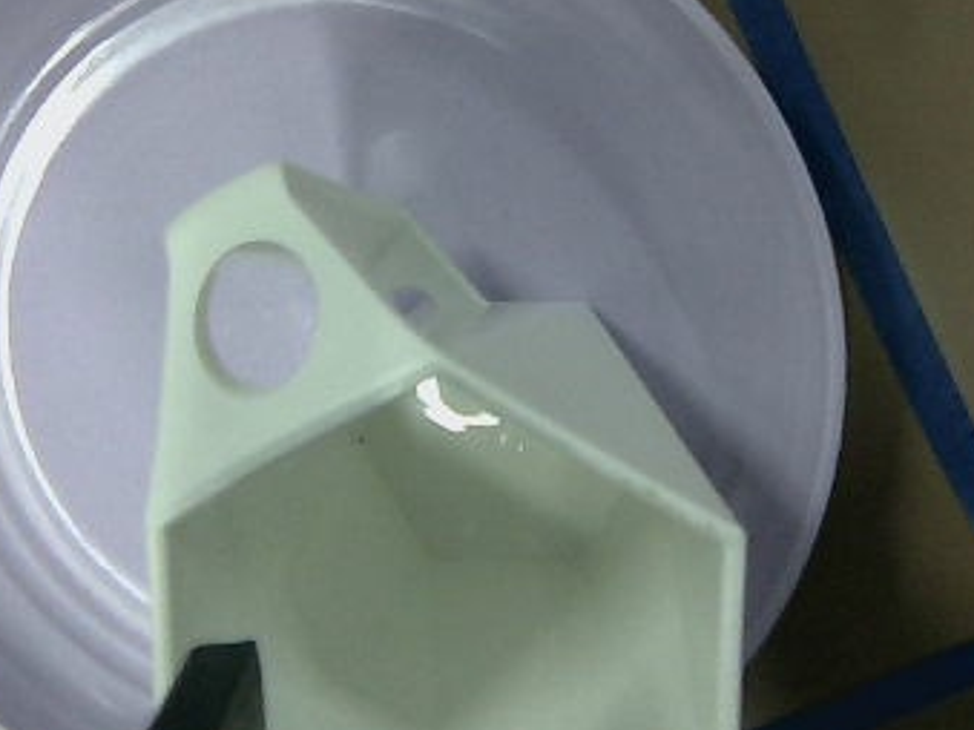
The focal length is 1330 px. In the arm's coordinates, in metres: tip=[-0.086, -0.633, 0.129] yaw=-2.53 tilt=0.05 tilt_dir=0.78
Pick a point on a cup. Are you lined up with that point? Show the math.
Cup: at (469, 607)
Going straight down, the gripper lands at: (651, 392)
Gap right in the image ≈ -0.037 m
Gap up in the image ≈ -0.039 m
Image right, in the arm's axes = (cos(yaw), sin(yaw)) = (cos(-2.53), sin(-2.53)) = (-0.819, -0.574)
Image up, in the arm's axes = (-sin(yaw), cos(yaw)) = (0.574, -0.819)
Move = gap right · image right + gap up · image up = -0.037 · (-0.819, -0.574) + (-0.039) · (0.574, -0.819) = (0.008, 0.053) m
Goal = tip + move = (-0.086, -0.633) + (0.008, 0.053) = (-0.078, -0.580) m
Distance to move = √(0.008² + 0.053²) = 0.054 m
Lined up (within 0.02 m)? 0.054 ≥ 0.02, so no
